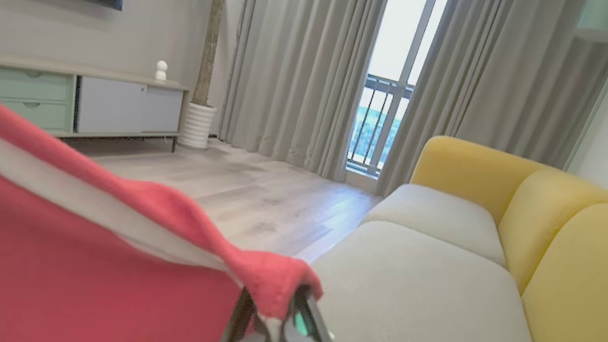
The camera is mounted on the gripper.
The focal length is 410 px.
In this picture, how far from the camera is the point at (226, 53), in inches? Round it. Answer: approx. 152 in
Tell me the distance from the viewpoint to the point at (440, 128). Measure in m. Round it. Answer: approx. 3.53 m
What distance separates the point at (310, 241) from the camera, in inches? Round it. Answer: approx. 83 in
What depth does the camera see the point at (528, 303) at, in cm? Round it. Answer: approx. 127 cm
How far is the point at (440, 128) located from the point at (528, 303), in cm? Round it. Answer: approx. 242 cm
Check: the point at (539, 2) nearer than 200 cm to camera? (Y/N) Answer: N
